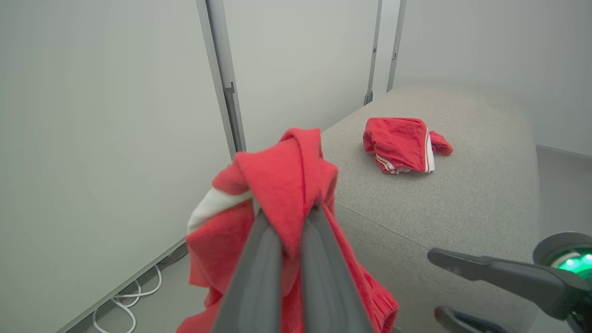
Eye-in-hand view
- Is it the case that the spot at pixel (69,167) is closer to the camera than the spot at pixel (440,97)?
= Yes.
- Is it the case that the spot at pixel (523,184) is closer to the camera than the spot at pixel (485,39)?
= Yes.
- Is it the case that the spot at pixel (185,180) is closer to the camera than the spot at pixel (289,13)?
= Yes.
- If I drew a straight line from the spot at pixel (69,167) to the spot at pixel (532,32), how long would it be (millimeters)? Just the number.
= 1673
